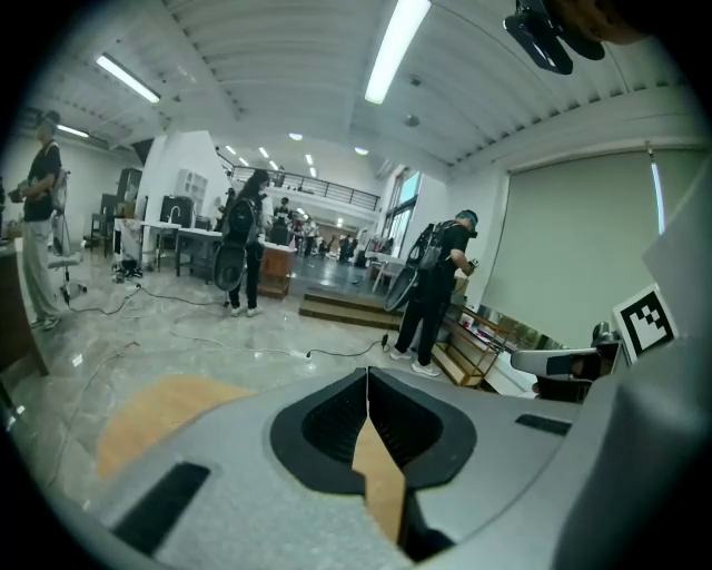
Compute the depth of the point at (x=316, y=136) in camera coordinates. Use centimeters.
206.7
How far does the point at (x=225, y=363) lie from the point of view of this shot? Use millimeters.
967
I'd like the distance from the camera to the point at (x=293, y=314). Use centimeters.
202.4
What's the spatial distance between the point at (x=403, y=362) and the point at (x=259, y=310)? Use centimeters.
171.7
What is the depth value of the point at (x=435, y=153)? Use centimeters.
219.4
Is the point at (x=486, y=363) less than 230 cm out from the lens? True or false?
True
